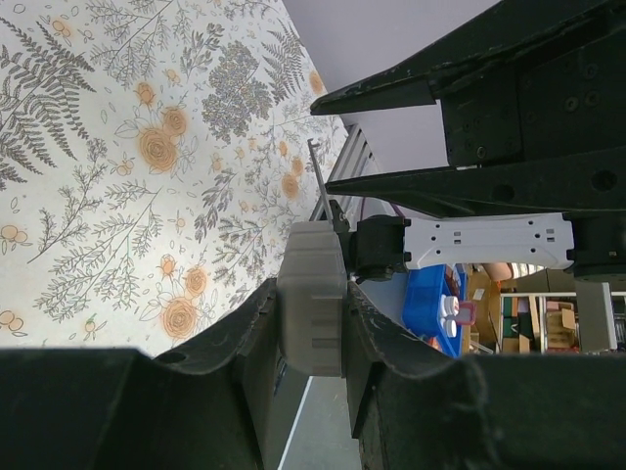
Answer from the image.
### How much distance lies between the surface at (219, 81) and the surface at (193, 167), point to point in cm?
12.5

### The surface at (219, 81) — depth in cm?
46.6

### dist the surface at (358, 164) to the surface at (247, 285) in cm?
39.5

